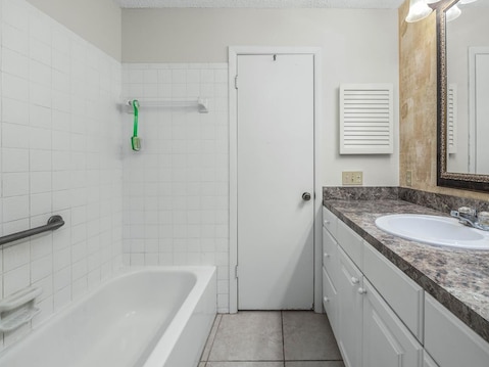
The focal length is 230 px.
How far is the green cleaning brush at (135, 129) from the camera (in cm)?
167.1
